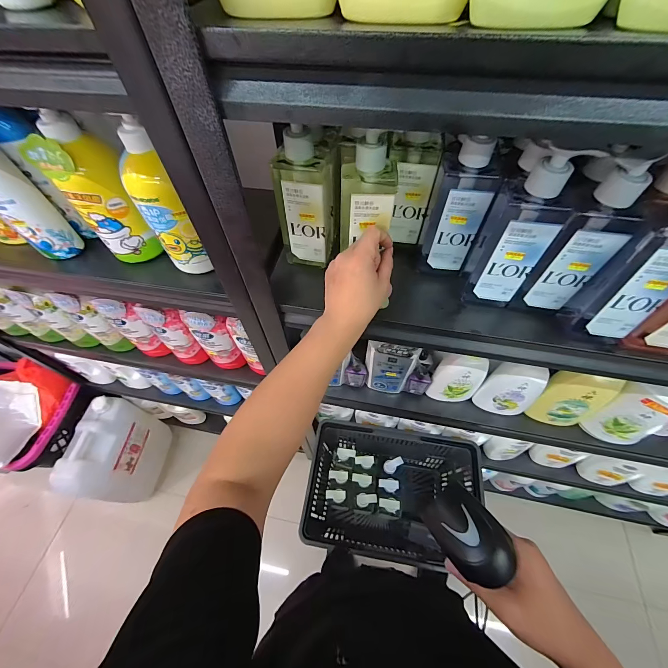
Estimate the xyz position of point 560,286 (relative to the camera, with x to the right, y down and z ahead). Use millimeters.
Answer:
(297, -62, 398)

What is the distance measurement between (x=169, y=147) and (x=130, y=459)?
135.1 centimetres

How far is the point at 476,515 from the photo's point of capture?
0.351 meters

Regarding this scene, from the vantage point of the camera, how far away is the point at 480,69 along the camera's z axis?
197 mm

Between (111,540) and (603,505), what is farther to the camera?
(111,540)

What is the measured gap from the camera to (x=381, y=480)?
0.874m

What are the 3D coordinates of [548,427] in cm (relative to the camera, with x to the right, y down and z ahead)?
(49.1, 21.4, 69.5)

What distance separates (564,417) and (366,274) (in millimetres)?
598

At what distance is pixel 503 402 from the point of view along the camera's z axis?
665 millimetres

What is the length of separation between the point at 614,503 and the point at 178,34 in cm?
178.2

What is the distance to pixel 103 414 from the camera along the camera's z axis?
1187 millimetres

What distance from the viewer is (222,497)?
0.983 feet

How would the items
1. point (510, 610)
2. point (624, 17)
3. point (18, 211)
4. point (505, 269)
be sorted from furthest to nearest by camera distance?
point (18, 211) → point (505, 269) → point (510, 610) → point (624, 17)

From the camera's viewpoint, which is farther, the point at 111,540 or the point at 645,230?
the point at 111,540

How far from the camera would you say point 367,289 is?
38.3 cm

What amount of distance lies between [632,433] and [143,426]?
63.13 inches

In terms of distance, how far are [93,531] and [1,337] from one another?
4.382 ft

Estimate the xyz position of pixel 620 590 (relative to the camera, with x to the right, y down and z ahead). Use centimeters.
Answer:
(122.5, 109.5, 129.6)

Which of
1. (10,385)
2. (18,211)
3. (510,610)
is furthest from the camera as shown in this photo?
(10,385)

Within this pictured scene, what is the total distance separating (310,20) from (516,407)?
0.718 metres

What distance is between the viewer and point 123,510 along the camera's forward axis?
5.849 ft

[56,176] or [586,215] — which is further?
[56,176]

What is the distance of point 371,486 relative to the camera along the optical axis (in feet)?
2.952
